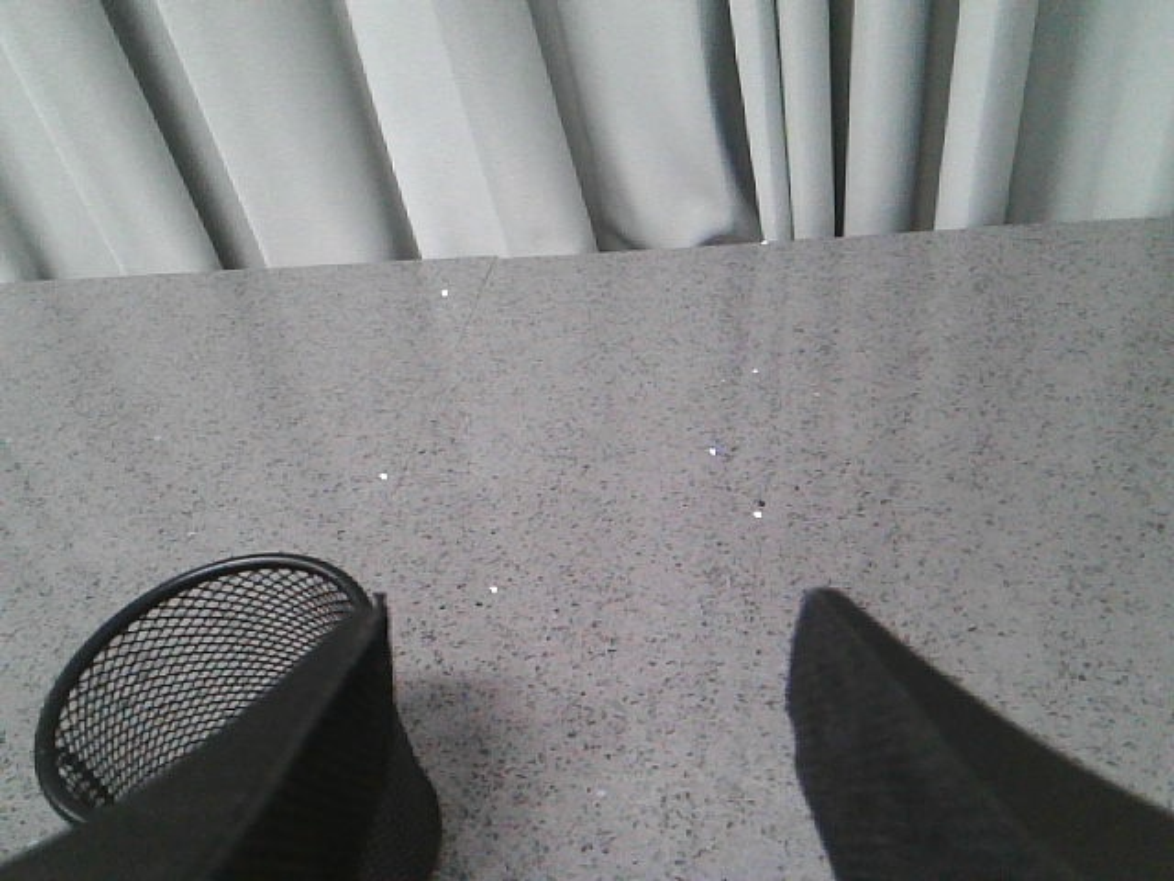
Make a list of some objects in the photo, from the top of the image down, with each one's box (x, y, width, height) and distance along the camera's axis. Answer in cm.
white curtain: [0, 0, 1174, 281]; 62.1 cm
black mesh pen holder: [35, 554, 405, 325]; 30.1 cm

